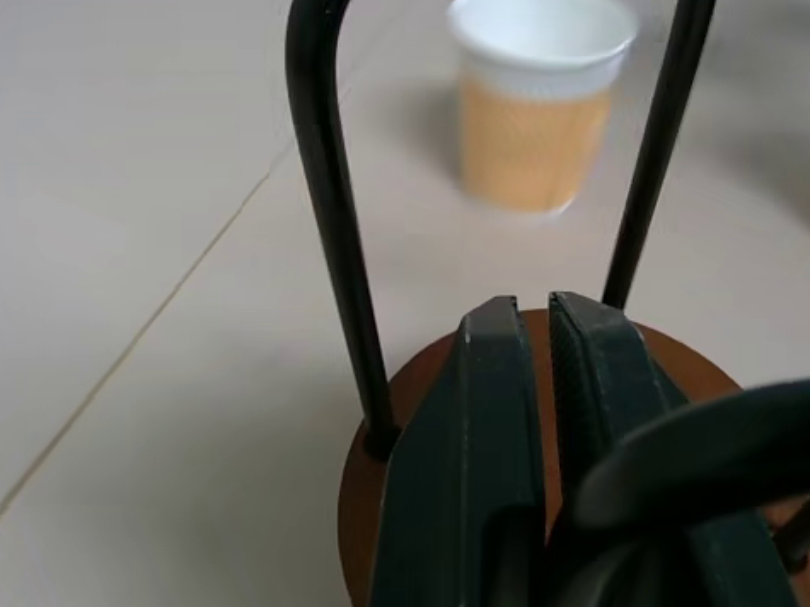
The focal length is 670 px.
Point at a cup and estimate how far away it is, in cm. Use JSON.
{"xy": [541, 40], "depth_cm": 29.9}
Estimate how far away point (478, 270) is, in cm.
28.2
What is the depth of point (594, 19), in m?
0.285
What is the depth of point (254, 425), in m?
0.225
